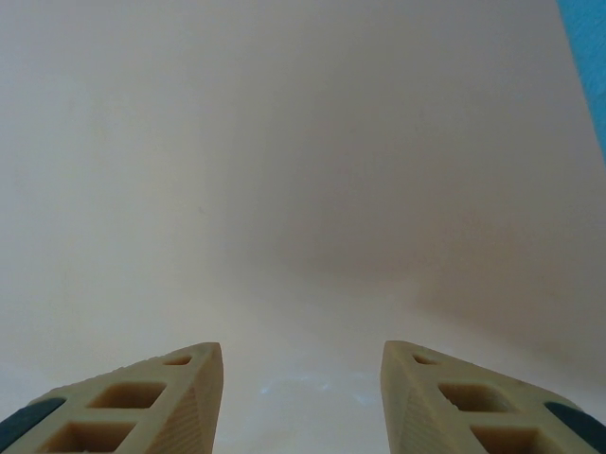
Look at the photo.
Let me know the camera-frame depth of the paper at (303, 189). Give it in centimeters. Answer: 11.7
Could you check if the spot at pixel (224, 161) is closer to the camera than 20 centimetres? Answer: yes
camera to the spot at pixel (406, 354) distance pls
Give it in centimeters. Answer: 8.3
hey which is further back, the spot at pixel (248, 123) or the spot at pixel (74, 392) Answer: spot at pixel (248, 123)
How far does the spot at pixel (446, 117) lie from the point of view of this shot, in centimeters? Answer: 9.8
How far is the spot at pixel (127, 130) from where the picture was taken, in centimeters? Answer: 14.0
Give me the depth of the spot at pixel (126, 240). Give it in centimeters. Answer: 14.8
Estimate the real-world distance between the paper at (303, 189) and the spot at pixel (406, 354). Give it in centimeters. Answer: 5.7
